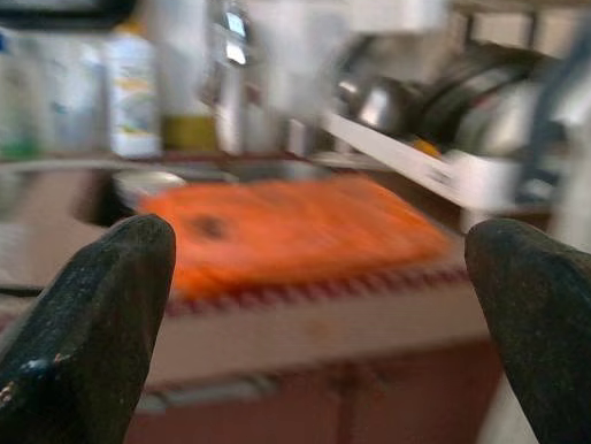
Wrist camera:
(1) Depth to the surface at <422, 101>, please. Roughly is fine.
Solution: 67 cm
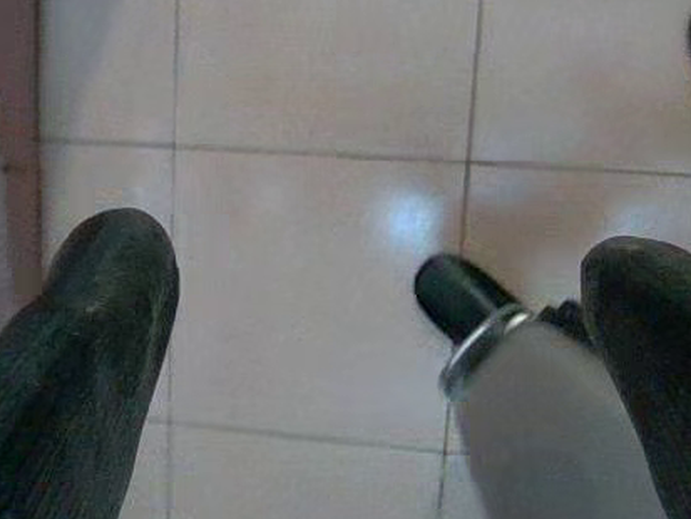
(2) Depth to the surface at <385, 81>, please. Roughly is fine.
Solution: 62 cm
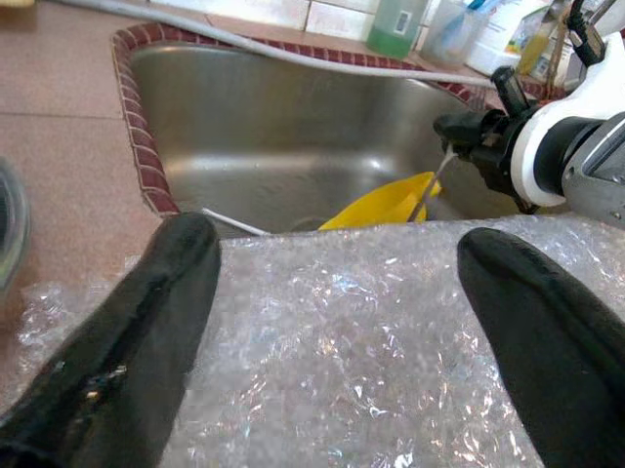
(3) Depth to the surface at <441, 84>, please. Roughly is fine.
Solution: 52 cm
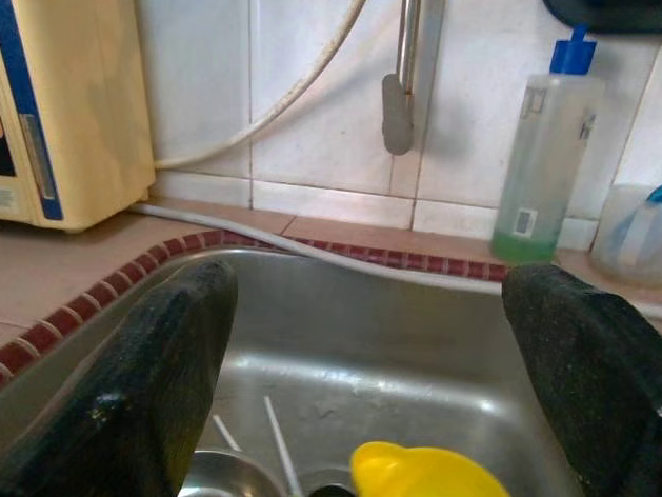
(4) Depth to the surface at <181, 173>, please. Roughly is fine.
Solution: 49 cm
